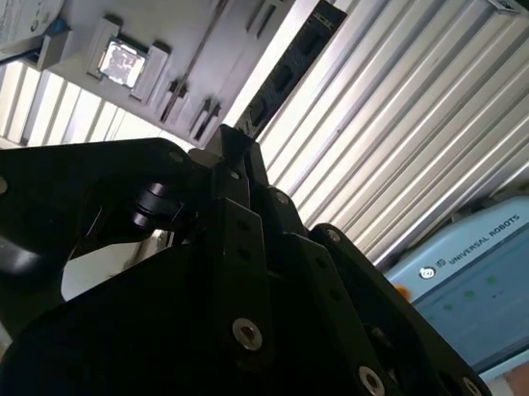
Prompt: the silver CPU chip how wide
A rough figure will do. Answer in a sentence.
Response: I'd say 4 centimeters.

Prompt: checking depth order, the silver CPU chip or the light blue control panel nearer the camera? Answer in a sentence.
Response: The closer one is the silver CPU chip.

